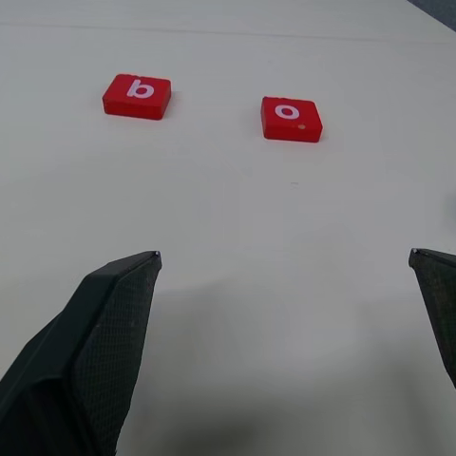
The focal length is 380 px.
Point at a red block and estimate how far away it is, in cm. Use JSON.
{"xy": [140, 97], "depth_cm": 20.7}
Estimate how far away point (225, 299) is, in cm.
13.2
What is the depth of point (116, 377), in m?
0.07
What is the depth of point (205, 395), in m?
0.11
